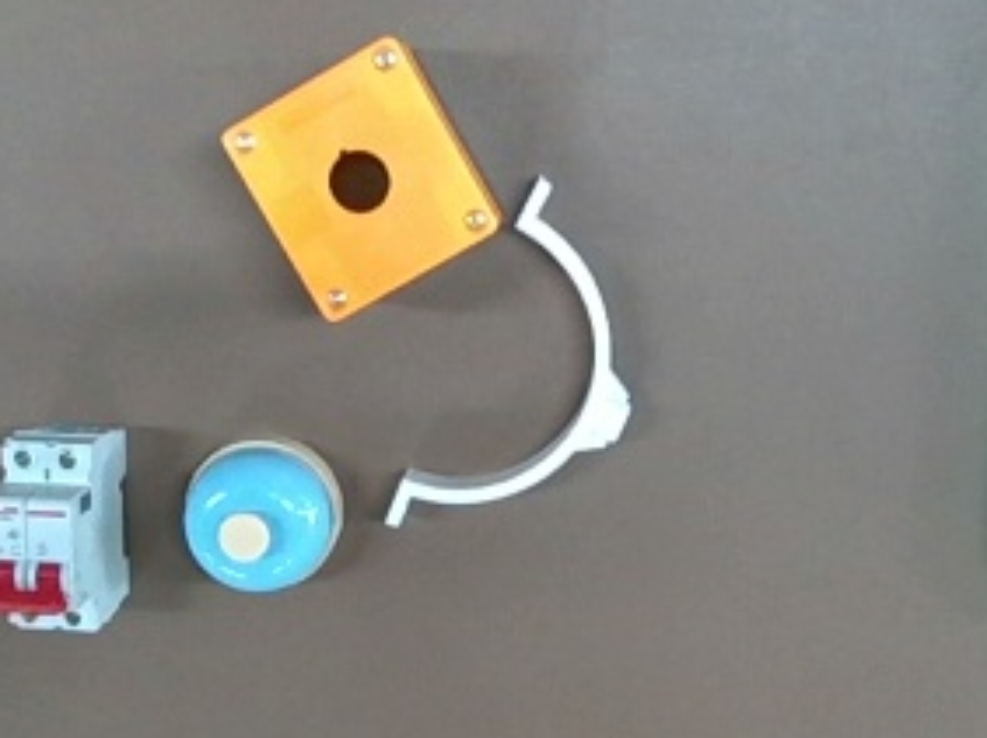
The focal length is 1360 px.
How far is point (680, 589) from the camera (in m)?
0.57
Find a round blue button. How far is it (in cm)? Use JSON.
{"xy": [264, 508], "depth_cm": 53.3}
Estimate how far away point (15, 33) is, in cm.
53.5
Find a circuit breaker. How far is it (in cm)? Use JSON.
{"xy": [54, 543], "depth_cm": 50.9}
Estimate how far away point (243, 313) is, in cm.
55.5
